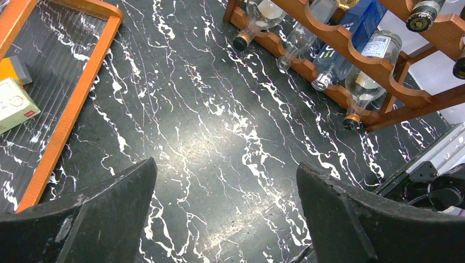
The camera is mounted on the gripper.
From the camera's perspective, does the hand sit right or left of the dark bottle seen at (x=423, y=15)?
left
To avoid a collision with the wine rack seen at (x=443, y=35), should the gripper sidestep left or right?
left
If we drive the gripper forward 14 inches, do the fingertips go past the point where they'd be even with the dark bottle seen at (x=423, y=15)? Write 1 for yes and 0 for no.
1
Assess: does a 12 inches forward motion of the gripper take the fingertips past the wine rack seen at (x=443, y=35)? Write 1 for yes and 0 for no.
1
